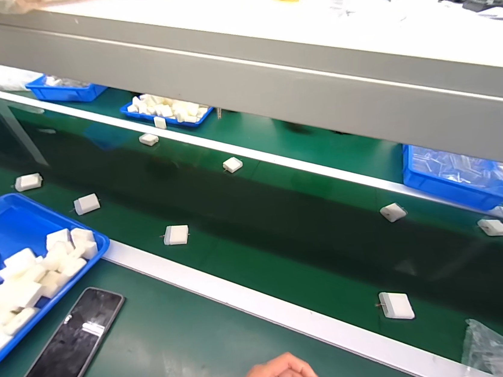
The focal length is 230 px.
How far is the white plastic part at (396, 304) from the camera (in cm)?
42.9
